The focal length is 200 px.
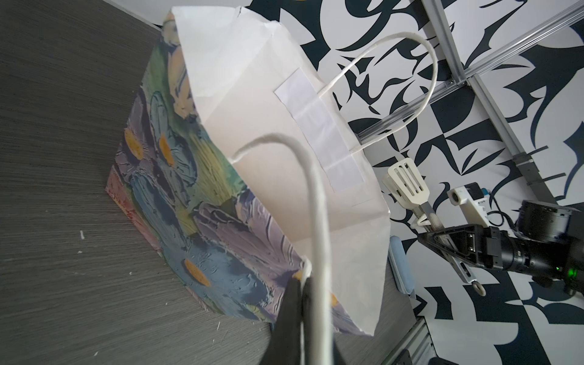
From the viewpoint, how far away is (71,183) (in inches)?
9.84

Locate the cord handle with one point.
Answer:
(316, 221)

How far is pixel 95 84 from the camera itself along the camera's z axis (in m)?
0.306

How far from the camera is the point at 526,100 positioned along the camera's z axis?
640 mm

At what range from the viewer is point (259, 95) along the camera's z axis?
0.220 m

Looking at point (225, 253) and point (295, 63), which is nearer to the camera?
point (225, 253)

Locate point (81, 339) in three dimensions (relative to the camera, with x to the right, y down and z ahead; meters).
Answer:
(-0.229, 0.161, 0.215)

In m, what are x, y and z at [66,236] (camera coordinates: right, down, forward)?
(-0.266, 0.065, 0.233)

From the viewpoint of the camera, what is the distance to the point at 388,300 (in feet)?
2.112

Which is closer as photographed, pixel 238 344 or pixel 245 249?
pixel 245 249

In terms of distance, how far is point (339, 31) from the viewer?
0.533 metres

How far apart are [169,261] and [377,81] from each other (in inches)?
29.83

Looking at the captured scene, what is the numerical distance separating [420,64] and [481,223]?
1.780ft

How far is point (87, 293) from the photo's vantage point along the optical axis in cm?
22.8

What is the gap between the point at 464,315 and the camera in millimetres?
725

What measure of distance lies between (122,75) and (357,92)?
2.175 ft

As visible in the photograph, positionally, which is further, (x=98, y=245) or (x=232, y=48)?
(x=98, y=245)

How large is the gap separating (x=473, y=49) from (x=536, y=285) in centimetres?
71.4
